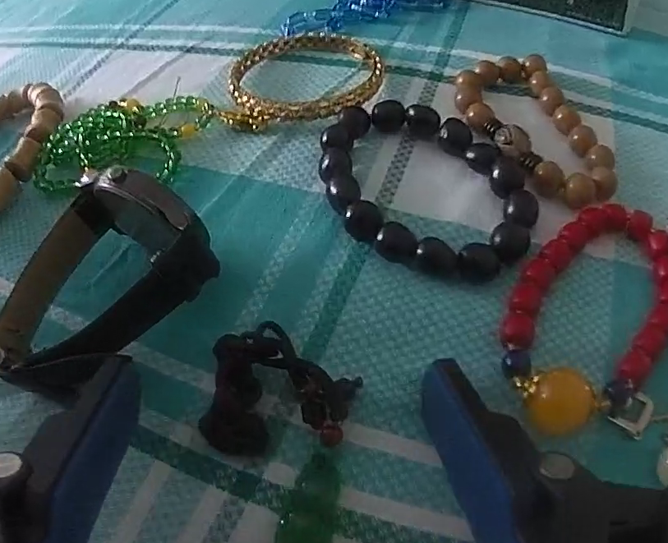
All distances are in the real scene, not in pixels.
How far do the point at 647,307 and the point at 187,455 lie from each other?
0.137 metres

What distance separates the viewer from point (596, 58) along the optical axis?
0.207m

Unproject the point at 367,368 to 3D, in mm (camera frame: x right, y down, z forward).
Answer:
(9, 26, 132)

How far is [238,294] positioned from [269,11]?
18.2cm

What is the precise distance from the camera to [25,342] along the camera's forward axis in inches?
5.05

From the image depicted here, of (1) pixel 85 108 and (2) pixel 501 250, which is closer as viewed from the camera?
(2) pixel 501 250

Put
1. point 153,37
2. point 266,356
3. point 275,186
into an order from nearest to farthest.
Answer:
point 266,356 → point 275,186 → point 153,37

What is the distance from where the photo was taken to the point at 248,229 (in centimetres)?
16.1

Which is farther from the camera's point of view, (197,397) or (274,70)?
(274,70)

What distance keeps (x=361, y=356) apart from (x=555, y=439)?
57 mm

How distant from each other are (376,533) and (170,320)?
0.083 metres

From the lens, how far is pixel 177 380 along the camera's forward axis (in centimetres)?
13.2

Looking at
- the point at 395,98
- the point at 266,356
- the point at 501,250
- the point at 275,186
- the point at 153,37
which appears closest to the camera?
the point at 266,356

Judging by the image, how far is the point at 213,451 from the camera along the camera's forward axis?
0.395ft

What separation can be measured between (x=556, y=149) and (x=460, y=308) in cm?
8.0

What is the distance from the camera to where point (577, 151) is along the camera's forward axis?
0.167m

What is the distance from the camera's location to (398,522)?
0.108m

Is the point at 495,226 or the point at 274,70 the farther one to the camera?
the point at 274,70

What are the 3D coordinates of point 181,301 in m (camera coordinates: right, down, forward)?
(-0.041, 0.009, 0.133)

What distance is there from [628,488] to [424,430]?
2.18 inches

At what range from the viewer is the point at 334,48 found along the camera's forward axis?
220 mm

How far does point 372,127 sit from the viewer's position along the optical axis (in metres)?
0.184

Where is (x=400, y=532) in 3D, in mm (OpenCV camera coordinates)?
(17, 61, 106)
